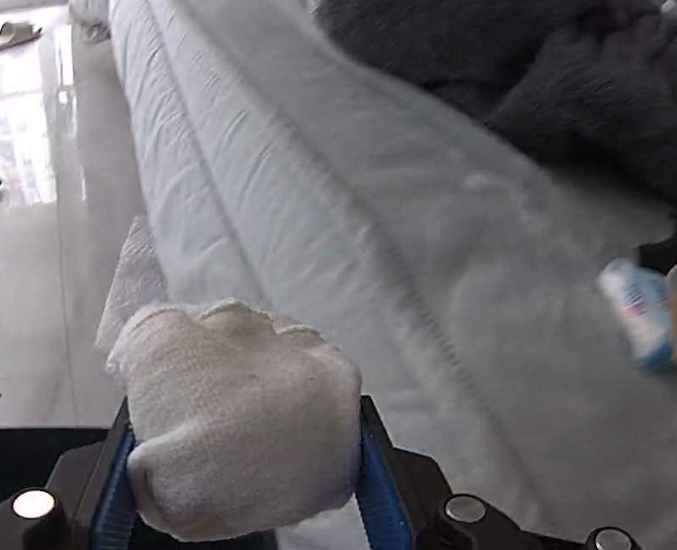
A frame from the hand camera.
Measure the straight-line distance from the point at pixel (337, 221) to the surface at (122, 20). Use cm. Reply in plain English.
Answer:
Straight-line distance, the point at pixel (337, 221) to the surface at (122, 20): 70.3 cm.
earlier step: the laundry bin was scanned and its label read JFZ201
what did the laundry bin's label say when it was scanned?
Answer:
JFZ201
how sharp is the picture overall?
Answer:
a bit soft and blurry
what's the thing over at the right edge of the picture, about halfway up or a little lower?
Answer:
a small white and blue packet
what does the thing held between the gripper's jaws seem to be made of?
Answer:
it looks like soft white knitted fabric.
